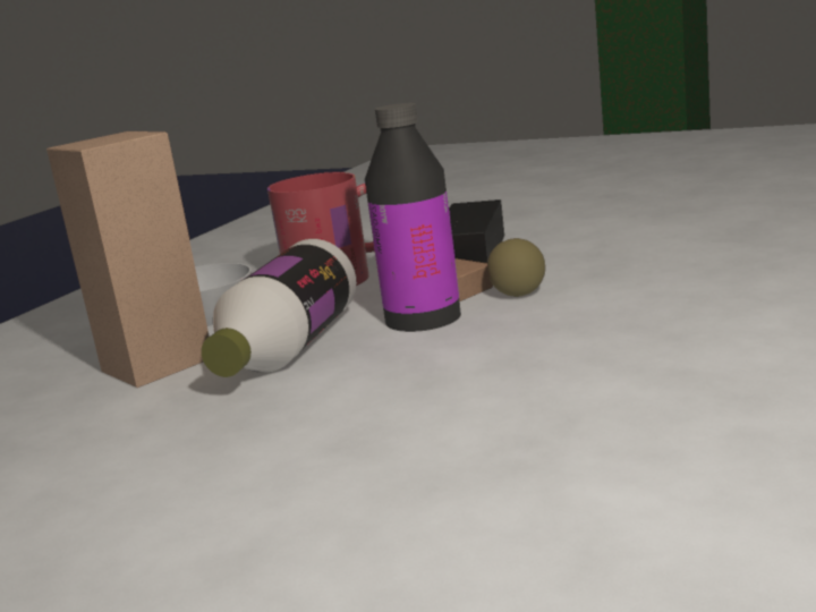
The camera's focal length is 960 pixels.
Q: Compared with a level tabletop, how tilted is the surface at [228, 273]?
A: 76 degrees
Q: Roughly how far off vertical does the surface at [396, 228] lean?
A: 0 degrees
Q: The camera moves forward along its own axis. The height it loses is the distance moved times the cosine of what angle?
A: 72 degrees
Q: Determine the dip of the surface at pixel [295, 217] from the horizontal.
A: 90 degrees
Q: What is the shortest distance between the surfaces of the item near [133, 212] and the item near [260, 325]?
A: 2 centimetres
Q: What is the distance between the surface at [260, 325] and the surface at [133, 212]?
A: 12 centimetres
